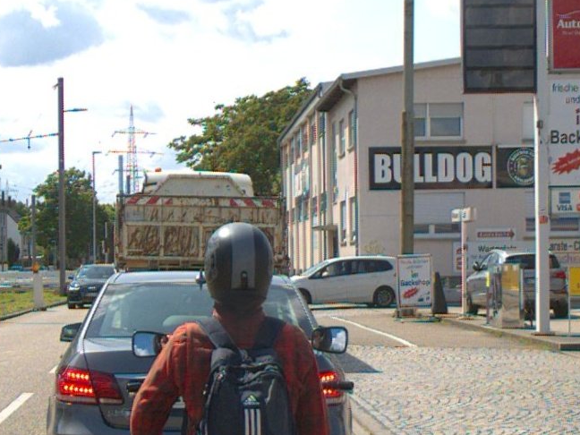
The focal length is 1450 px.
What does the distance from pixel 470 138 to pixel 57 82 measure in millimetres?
26276

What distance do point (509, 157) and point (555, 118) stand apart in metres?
24.4

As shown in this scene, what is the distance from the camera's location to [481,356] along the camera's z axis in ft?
72.5

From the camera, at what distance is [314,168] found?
67.4 metres

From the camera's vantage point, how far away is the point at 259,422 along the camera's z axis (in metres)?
4.50

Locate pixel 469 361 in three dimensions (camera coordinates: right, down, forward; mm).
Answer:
(2610, 2004, 21178)

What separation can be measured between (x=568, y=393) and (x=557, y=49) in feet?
36.6

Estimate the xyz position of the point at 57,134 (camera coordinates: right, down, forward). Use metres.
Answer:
(-11.23, -3.80, 69.62)

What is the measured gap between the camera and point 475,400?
15.4 m

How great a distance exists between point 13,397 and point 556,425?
6.36m

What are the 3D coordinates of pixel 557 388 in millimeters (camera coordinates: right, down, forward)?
(3058, 1870, 16664)

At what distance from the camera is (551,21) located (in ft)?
85.3

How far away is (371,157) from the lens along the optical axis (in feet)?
164

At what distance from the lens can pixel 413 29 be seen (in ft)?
121

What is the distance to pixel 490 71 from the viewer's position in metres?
25.9

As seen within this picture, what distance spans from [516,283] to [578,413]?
1815 cm

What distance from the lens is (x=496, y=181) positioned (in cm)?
5028

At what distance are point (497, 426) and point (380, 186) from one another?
36.7m
